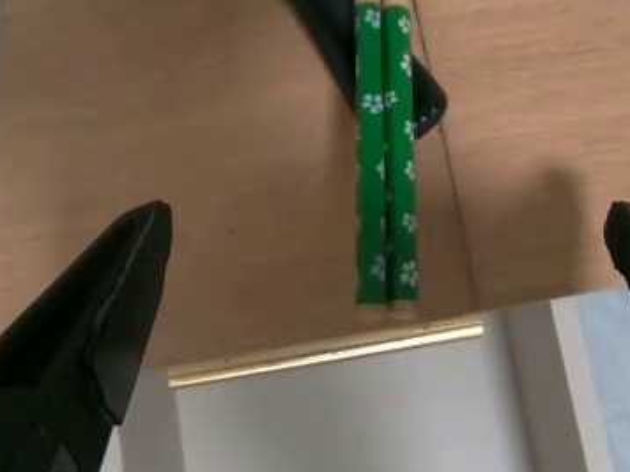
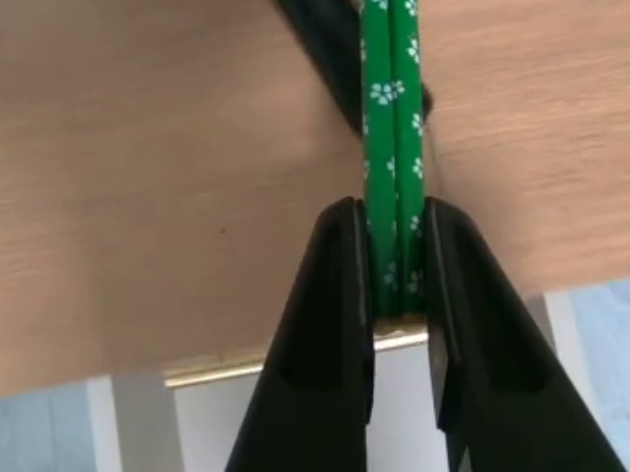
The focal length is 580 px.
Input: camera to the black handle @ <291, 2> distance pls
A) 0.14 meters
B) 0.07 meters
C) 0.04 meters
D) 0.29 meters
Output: A)
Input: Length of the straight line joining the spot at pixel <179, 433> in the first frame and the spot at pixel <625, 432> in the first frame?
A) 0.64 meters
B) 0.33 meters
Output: A)
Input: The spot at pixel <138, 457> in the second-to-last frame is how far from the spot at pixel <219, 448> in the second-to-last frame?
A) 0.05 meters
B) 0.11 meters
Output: B)
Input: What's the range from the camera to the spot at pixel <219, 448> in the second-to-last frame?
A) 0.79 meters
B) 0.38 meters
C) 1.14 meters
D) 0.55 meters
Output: D)
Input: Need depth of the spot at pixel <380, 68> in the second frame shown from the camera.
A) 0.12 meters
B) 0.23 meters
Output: A)
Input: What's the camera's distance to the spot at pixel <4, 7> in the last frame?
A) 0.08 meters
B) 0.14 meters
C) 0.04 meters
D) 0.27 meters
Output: B)
